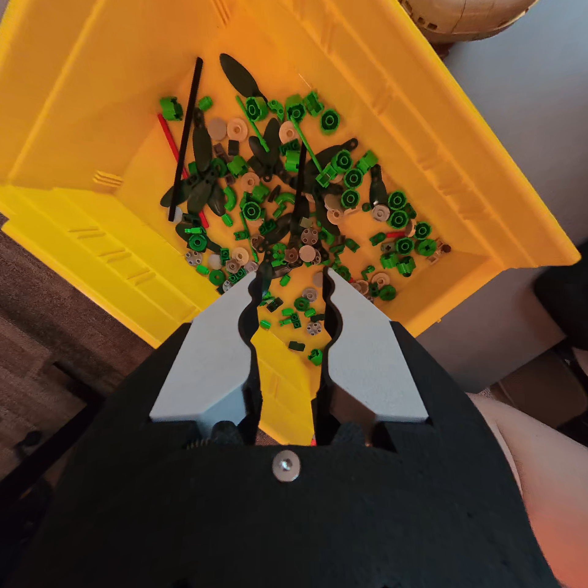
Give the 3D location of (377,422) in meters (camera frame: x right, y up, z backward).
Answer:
(0.021, -0.032, -0.062)

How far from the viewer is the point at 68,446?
989 millimetres

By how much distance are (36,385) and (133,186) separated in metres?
1.580

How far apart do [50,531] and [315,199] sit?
0.217m

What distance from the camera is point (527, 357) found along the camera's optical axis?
0.264m

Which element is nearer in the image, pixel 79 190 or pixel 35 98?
pixel 35 98

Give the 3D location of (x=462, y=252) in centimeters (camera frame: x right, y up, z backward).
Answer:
(14.5, 3.6, -21.3)

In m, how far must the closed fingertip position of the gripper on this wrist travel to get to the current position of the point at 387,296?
0.130

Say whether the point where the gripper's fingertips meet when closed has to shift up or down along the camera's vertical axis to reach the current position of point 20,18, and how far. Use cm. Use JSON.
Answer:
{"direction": "up", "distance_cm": 10.9}

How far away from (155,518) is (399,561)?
4.1 centimetres

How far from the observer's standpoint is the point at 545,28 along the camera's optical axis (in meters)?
0.180

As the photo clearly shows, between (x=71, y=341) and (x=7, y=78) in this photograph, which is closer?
(x=7, y=78)

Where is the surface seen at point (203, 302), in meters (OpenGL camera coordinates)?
(-0.080, -0.007, -0.220)

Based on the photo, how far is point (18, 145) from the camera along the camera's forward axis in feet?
0.476

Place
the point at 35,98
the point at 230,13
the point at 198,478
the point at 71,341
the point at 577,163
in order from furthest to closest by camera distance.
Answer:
the point at 71,341
the point at 577,163
the point at 230,13
the point at 35,98
the point at 198,478

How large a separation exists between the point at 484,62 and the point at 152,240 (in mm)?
305

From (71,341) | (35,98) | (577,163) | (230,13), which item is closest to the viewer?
(35,98)

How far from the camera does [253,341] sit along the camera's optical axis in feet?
0.769

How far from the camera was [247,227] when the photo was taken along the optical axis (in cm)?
23.0

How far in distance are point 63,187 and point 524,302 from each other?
1.368 feet

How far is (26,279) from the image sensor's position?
1.033 metres

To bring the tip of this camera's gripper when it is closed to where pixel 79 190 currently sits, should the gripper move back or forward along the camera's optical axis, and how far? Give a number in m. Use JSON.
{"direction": "forward", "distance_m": 0.046}

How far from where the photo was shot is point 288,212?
223 millimetres

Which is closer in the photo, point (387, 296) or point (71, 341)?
point (387, 296)

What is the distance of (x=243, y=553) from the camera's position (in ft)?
0.130

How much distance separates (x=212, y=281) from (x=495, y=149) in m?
0.227

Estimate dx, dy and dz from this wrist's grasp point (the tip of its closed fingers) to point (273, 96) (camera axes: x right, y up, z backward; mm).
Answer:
(-16, 145, -46)
